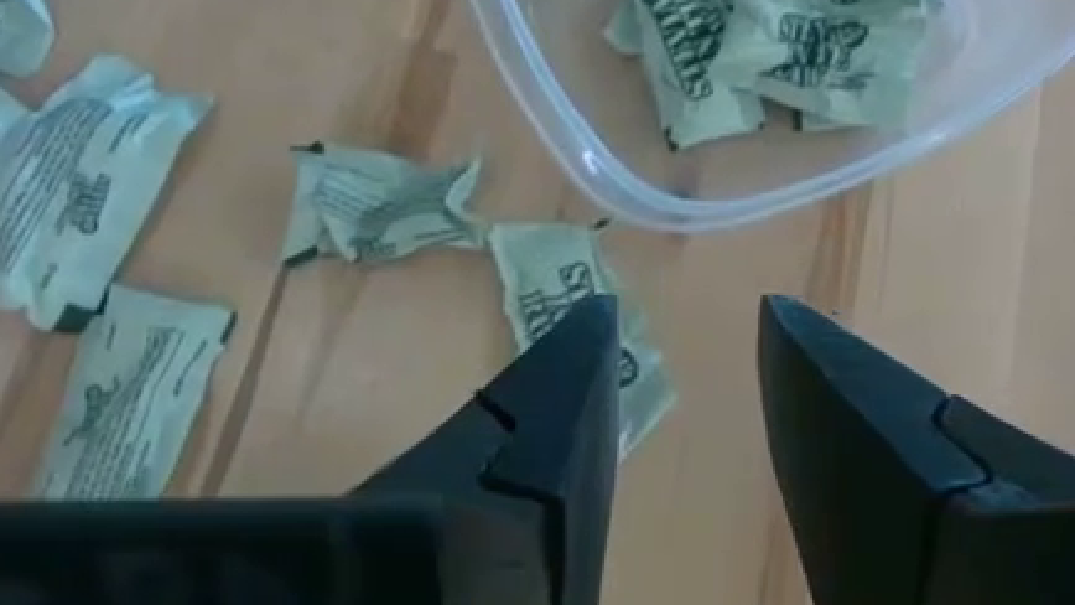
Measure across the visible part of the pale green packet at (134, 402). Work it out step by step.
Physical size ≈ 2.8 cm
Endpoints: (70, 377), (192, 426)
Apparent size = √((192 - 70)² + (426 - 377)²) = 131 px
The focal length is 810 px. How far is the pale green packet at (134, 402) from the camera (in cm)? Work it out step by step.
Depth = focal length × physical size / apparent size = 810 × 2.8 / 131 = 17.3 cm
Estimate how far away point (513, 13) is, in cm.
15.0
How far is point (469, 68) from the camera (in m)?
0.20
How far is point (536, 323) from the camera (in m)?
0.18
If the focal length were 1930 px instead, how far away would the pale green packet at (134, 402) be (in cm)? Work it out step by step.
Depth = focal length × physical size / apparent size = 1930 × 2.8 / 131 = 41.3 cm
